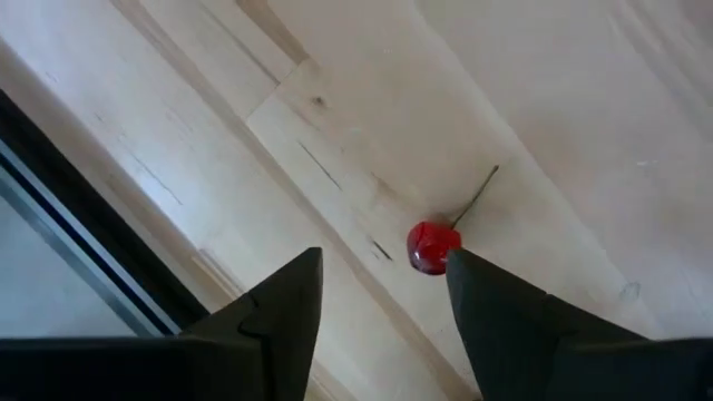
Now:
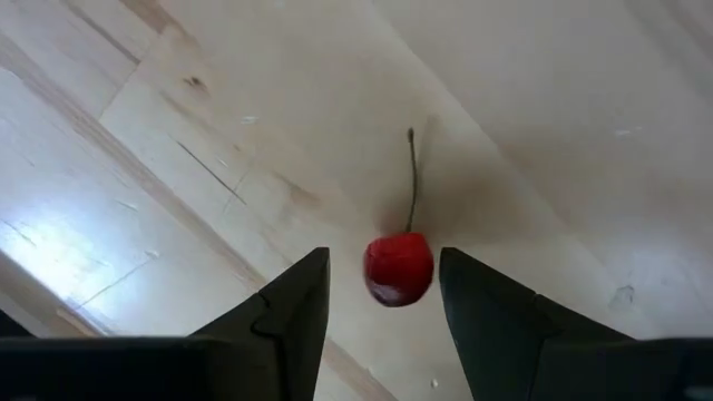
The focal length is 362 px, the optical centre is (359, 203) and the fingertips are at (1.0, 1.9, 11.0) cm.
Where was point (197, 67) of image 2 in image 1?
[322, 91]
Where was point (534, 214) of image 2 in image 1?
[566, 223]
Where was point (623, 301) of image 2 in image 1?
[630, 293]
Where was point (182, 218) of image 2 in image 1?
[293, 197]
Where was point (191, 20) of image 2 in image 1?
[320, 53]
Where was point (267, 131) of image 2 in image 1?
[367, 141]
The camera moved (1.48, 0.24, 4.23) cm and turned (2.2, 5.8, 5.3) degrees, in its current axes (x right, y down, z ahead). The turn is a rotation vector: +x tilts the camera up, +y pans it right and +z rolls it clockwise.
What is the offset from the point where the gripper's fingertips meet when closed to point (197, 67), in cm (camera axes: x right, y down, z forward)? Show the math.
Same point in image 1: (322, 91)
Lens distortion: small
Without the rotation = (322, 91) rotated by (-2.2, -5.8, -5.3) degrees = (275, 110)
Parallax in x = 275 - 197 = 78 px
Pixels from centre = 275 - 359 = -84 px
Depth = (focal length * move right - pixels from centre * move ahead) / parallax = (362 * 1.48 - (-84) * 4.23) / 78 = (535.76 - (-355.32)) / 78 = 891.08 / 78 = 11.4 cm
Right of the camera = (x - centre x) * depth / focal length = (197 - 359) * 11.4 / 362 = -5.1 cm
Down from the camera = (y - centre y) * depth / focal length = (67 - 203) * 11.4 / 362 = -4.3 cm
Offset = (right, down, depth) - fingertips = (-5.1, -4.3, 11.4) - (1.0, 1.9, 11.0) = (-6.1, -6.2, 0.4) cm
Between the fingers? no
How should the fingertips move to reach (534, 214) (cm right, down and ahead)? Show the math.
Same point in image 1: (566, 223)
Lens distortion: small, but the parallax is too slight for a reliable depth
Depth ~ 11.6 cm
Right of the camera = (x - centre x) * depth / focal length = (534 - 359) * 11.6 / 362 = 5.6 cm
Down from the camera = (y - centre y) * depth / focal length = (214 - 203) * 11.6 / 362 = 0.4 cm
Offset = (right, down, depth) - fingertips = (5.6, 0.4, 11.6) - (1.0, 1.9, 11.0) = (4.6, -1.5, 0.6) cm
Between the fingers? maybe
